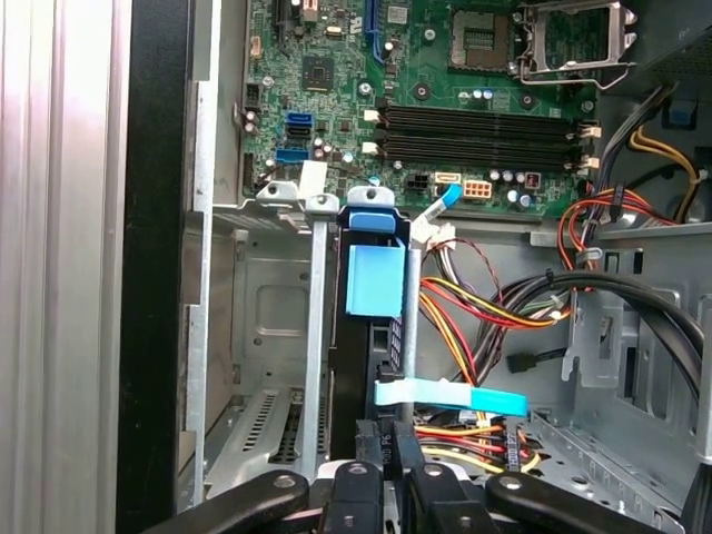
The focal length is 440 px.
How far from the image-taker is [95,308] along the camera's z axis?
31.6 centimetres

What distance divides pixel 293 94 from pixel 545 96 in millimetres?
177

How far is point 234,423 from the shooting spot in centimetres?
28.1

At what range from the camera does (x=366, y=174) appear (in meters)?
0.303

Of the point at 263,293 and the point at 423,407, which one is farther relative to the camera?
the point at 263,293

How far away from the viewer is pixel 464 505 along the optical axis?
0.090m

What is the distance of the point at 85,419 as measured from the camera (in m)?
0.319

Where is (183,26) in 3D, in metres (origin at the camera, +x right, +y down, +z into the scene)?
(-0.056, -0.080, 0.142)

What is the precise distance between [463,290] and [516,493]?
18.2 centimetres

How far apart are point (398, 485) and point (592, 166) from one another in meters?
0.262

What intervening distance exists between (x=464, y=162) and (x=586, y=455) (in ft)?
0.648

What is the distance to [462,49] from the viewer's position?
304 millimetres

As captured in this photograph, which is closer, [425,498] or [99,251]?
[425,498]

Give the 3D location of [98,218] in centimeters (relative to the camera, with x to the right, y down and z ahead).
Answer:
(-18.5, -3.9, 31.4)

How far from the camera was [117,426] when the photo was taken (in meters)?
0.146

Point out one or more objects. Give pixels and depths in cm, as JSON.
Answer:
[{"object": "disk", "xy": [367, 323], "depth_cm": 16.9}]

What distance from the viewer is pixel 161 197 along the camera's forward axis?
0.143 m

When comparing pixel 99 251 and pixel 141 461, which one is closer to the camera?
pixel 141 461
